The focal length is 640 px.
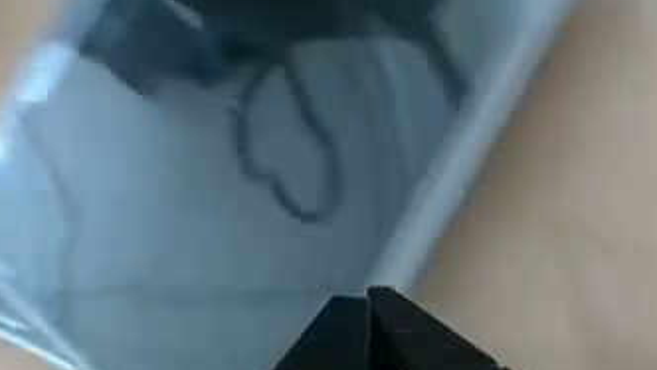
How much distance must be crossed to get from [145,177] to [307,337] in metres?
0.12

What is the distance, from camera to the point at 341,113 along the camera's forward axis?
6.40 inches

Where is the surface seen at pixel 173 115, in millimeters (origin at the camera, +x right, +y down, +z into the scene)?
(-46, -20, 187)

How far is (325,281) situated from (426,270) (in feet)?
0.08

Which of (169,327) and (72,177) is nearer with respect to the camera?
(169,327)

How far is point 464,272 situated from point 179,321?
75 mm

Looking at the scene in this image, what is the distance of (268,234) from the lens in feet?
0.53

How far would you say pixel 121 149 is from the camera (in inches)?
7.58

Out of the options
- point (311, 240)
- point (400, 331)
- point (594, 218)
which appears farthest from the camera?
point (311, 240)

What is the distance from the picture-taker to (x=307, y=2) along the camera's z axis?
176 millimetres

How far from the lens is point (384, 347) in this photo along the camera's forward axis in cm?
8.6

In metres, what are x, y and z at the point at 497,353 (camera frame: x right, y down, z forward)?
(0.034, 0.034, 0.132)

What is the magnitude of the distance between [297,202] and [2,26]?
0.533ft

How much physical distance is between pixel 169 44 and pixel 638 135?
0.431 feet

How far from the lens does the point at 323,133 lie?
0.536 feet

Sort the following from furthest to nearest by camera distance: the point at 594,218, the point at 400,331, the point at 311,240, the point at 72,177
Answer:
1. the point at 72,177
2. the point at 311,240
3. the point at 594,218
4. the point at 400,331

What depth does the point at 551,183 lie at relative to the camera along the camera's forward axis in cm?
13.9

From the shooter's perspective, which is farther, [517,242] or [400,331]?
[517,242]

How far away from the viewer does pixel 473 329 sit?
0.14 m

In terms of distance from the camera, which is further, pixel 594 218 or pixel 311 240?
pixel 311 240

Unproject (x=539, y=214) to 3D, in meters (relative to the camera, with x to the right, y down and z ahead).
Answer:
(0.044, 0.006, 0.137)

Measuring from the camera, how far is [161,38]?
0.20 meters

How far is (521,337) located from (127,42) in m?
0.15
